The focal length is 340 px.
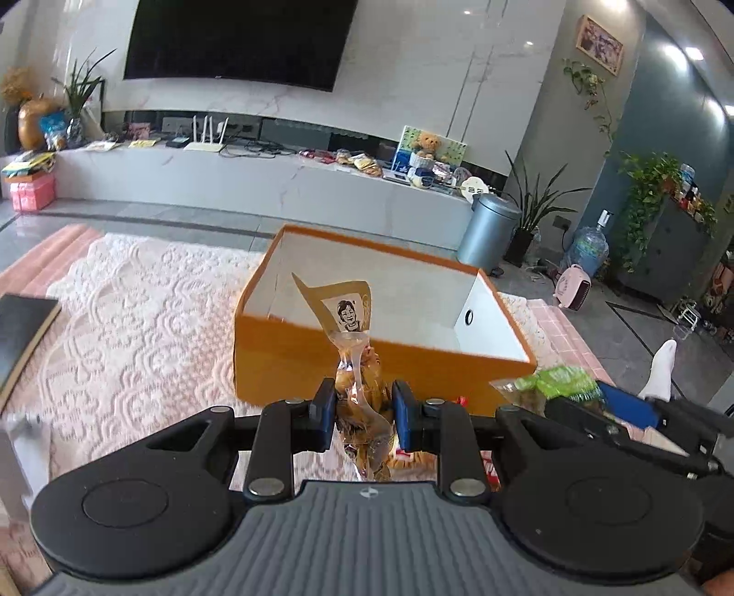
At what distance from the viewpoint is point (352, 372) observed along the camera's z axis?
0.133 meters

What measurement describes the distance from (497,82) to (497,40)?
0.888ft

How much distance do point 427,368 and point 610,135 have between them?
2545mm

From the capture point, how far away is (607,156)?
181.1cm

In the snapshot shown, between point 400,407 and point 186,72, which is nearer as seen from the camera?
point 400,407

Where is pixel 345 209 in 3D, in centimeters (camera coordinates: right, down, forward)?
(-12.0, -49.3, 169.2)

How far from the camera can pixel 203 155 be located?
4.614 ft

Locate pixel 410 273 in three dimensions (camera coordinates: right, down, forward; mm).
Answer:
(58, -46, 479)

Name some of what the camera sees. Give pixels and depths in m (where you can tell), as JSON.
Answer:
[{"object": "grey bin", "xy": [489, 232], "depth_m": 1.634}, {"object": "open orange box", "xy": [321, 362], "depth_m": 0.290}, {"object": "dark book", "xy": [21, 330]}]

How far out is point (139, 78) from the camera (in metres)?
1.193

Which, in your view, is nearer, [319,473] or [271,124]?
[319,473]

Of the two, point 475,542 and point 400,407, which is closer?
point 475,542

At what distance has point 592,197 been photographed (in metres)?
2.016

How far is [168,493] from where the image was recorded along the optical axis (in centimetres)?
5.1

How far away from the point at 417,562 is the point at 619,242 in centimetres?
294.6

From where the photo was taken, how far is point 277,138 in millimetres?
1685

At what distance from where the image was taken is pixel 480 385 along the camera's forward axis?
0.312 metres

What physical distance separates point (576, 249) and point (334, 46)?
2048mm
